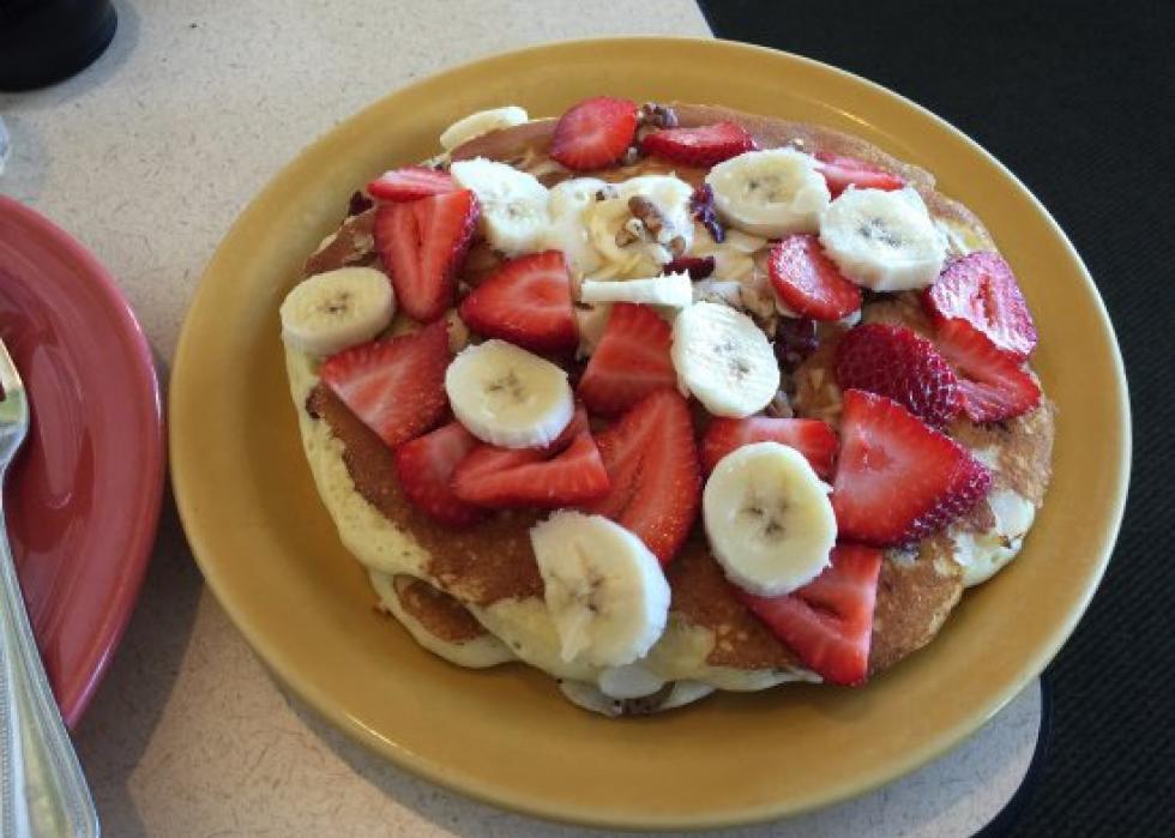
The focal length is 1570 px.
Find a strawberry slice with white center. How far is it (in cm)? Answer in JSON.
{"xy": [652, 472], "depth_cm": 42.4}
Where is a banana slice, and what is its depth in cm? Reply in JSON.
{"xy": [600, 589], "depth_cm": 40.7}
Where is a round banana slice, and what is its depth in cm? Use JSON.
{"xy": [769, 518], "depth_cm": 41.2}
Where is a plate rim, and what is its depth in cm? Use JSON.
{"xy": [651, 820], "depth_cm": 39.6}
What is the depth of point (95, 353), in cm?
48.1
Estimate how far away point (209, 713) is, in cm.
44.2
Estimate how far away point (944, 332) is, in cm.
46.2
